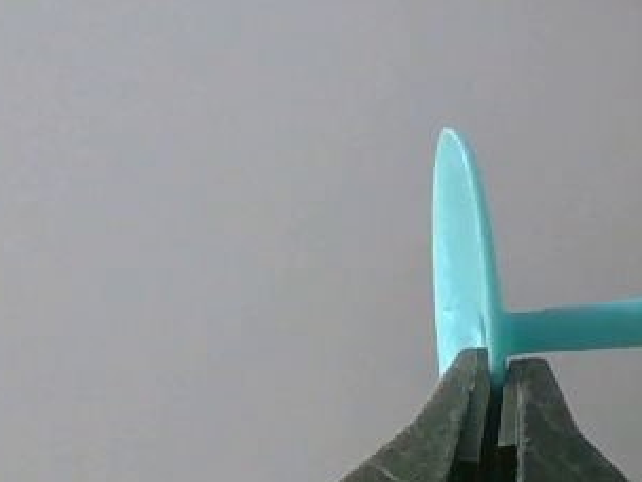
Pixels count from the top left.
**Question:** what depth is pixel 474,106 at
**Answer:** 27.2 in

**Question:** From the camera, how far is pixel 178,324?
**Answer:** 29.6 in

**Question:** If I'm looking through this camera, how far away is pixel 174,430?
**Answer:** 30.2 in

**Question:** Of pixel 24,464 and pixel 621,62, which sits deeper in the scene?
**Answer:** Pixel 24,464

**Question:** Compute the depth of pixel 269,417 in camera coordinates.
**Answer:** 29.7 in

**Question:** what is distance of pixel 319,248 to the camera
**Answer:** 28.6 in

